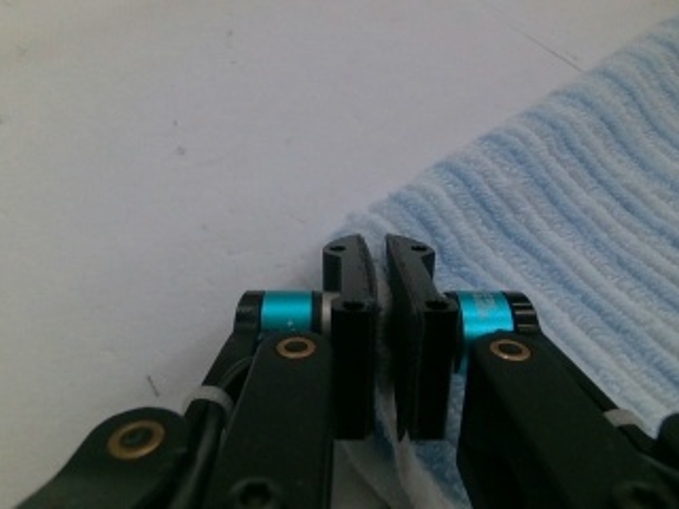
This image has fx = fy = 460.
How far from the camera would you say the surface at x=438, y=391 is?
7.9 centimetres.

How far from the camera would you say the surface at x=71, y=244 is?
11.7 centimetres.

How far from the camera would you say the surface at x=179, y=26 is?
17.3 centimetres.

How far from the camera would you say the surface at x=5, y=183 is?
12.5 centimetres.

